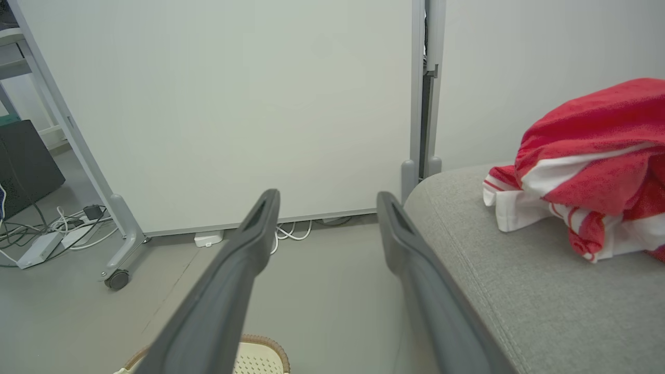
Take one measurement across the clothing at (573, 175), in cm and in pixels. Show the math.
Physical size ≈ 14.3 cm
Opposite edges: (573, 99), (573, 248)
Size in the image = 248 - 99 = 149 px
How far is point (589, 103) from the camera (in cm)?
22.1
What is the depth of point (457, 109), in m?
0.69
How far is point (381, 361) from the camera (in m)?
0.51
